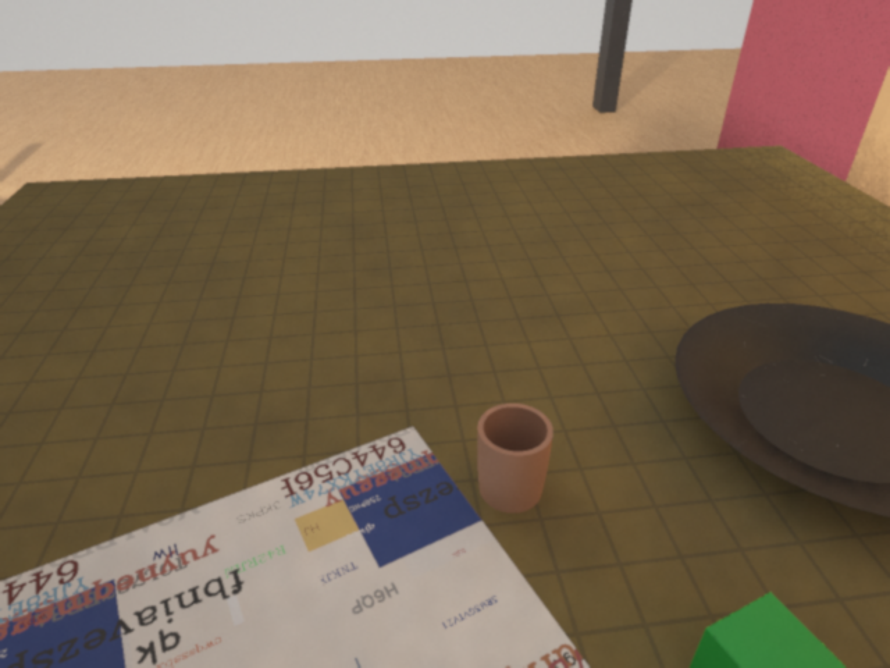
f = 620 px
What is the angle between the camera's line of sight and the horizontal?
around 35°
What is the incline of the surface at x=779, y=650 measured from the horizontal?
around 0°
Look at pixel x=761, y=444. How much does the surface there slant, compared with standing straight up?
around 64°
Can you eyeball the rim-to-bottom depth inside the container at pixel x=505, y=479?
around 1.4 inches
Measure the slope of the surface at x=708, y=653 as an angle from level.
around 90°
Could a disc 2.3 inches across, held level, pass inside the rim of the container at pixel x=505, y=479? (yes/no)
no
